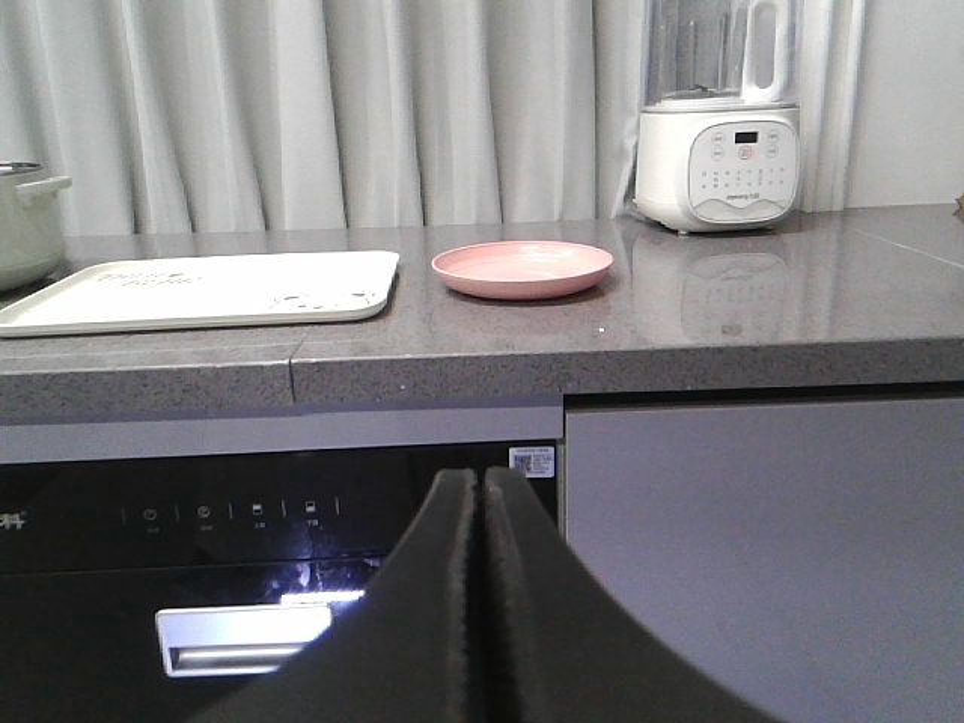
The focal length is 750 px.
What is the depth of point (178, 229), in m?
1.215
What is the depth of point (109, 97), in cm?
116.6
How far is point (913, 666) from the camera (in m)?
0.726
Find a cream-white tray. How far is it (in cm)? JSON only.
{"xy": [229, 279], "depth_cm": 86.2}
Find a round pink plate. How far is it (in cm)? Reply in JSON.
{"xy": [509, 262], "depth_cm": 87.3}
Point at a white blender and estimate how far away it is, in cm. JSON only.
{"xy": [717, 158], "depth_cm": 97.4}
